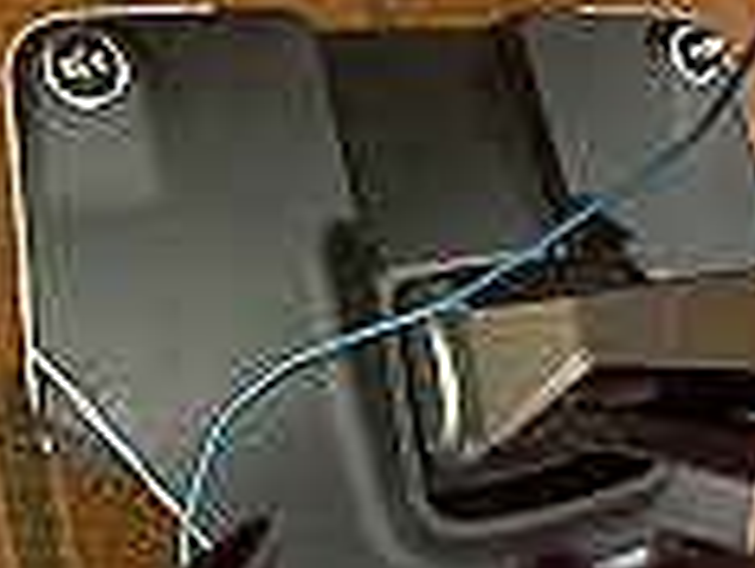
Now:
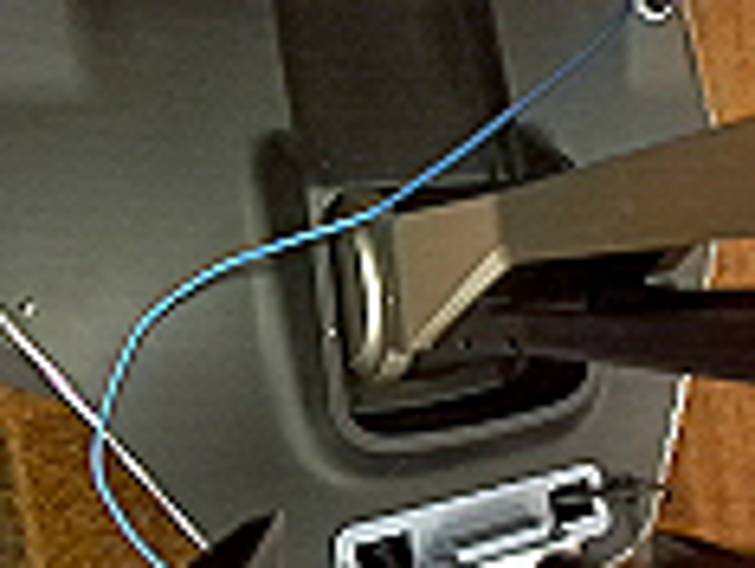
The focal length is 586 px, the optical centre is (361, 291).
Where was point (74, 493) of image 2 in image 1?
hidden
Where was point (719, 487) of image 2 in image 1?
out of view
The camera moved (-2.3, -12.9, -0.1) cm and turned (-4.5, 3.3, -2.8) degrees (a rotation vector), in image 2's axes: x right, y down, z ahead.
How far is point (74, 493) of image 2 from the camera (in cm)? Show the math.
Match in image 1: hidden, so can't triangulate
Depth by eye ≈ 65.3 cm
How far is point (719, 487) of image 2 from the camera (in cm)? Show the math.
Match in image 1: out of view, so can't triangulate
Depth by eye ≈ 96.0 cm
